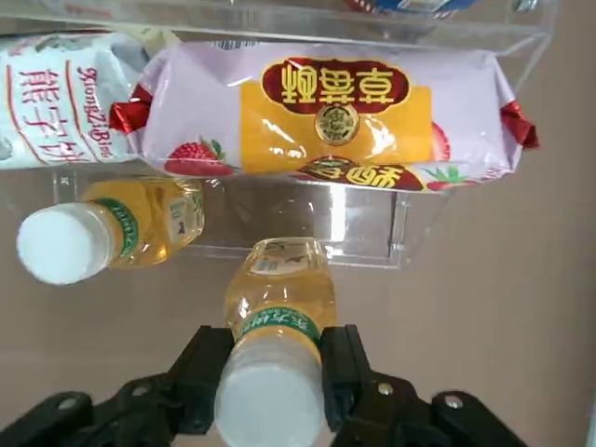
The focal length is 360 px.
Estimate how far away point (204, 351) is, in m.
0.122
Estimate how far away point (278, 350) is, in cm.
11.4
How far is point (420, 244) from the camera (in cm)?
34.4
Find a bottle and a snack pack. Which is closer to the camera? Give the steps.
Bottle: at (127, 223), depth ≈ 21.0 cm
Snack pack: at (355, 115), depth ≈ 15.1 cm
Depths: 15.1 < 21.0
Closer to the camera: snack pack
